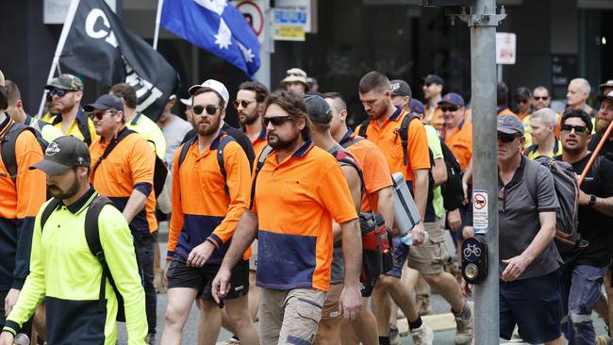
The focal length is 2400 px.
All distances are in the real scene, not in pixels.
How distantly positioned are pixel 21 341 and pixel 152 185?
5.17 meters

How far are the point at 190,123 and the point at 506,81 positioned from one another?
25.4 m

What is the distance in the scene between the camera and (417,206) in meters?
18.5

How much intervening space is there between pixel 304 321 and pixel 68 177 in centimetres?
231

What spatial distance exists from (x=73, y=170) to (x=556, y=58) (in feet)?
135

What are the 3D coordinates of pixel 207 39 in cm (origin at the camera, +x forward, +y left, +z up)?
(2492, 103, 139)

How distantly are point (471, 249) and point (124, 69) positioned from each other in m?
10.4

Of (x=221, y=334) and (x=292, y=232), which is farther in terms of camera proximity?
(x=221, y=334)

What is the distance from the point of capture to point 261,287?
45.6 ft

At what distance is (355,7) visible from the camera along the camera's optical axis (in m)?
51.0

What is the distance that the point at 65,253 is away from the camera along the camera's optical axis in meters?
11.5

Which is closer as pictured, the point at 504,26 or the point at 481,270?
the point at 481,270

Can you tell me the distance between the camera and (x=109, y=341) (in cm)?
1171

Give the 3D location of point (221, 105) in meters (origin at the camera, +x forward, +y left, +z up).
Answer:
(16.36, 0.58, 0.46)

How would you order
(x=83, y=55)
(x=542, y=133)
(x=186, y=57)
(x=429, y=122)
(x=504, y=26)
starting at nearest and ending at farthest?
(x=542, y=133)
(x=83, y=55)
(x=429, y=122)
(x=186, y=57)
(x=504, y=26)

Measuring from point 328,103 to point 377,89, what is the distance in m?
2.88

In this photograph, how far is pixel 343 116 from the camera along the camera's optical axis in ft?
53.4

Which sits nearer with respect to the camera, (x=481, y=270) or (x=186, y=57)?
(x=481, y=270)

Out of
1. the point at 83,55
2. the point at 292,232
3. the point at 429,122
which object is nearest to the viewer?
the point at 292,232

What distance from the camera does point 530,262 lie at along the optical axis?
1505 centimetres

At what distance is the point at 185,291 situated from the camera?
1590 cm

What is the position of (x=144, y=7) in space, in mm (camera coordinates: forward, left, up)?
(40312, 2717, 2780)

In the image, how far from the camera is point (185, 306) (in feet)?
52.1
